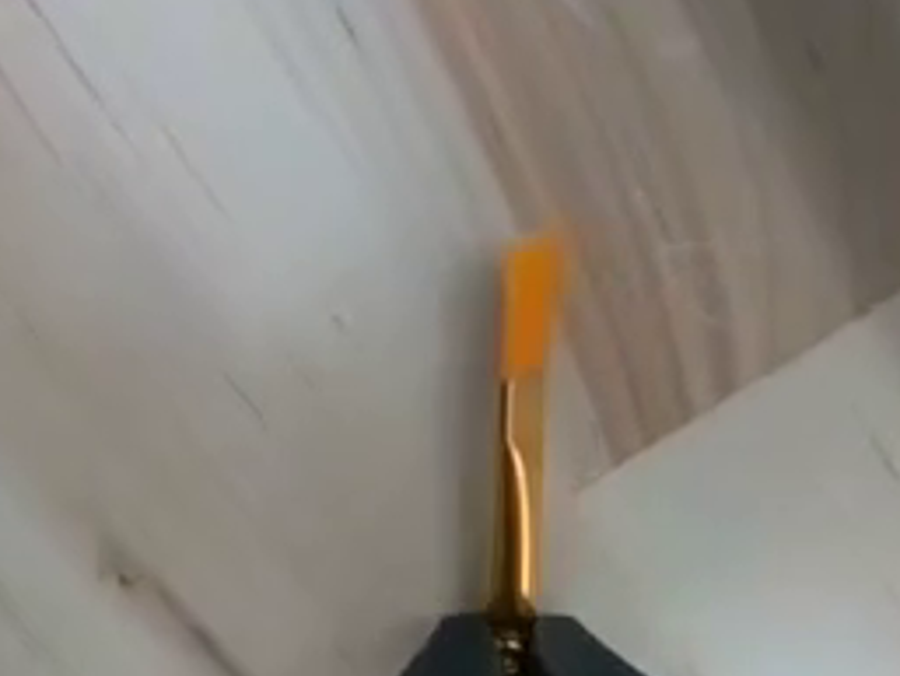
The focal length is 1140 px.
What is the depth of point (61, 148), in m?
0.098
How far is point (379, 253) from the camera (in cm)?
10.0
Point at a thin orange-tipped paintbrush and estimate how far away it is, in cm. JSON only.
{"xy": [516, 436], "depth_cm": 10.3}
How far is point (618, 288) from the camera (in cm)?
10.0
